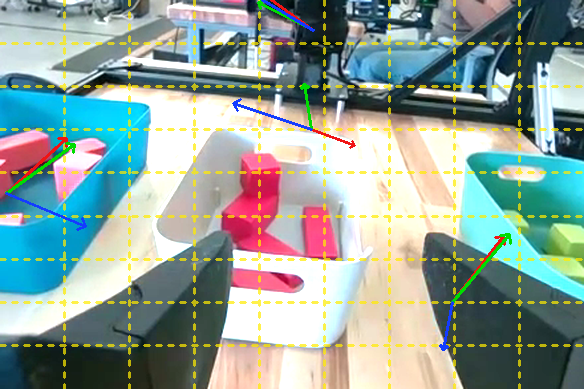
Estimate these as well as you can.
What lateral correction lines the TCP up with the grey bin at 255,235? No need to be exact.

Left 5 centimeters

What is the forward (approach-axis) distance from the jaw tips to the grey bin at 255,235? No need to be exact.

About 23 centimeters

